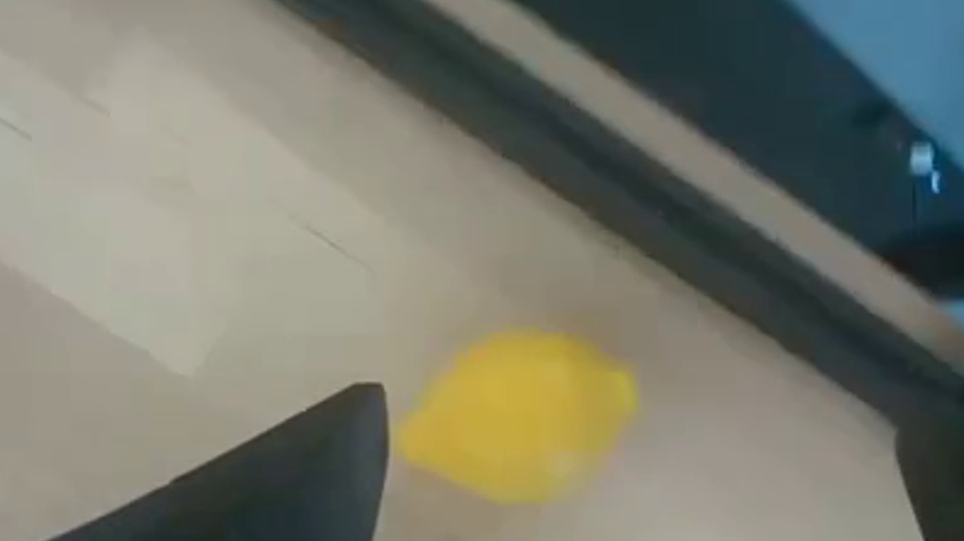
| lens-to-black frame rail distance | 8.7 inches. |
| shift to point the jaws at the black frame rail | Left 0.1 inches; up 0.4 inches. |
| the yellow lemon forward separation from the gripper tips along the tool axis | 4.1 inches. |
| the yellow lemon left-right offset from the gripper axis | Left 1.1 inches. |
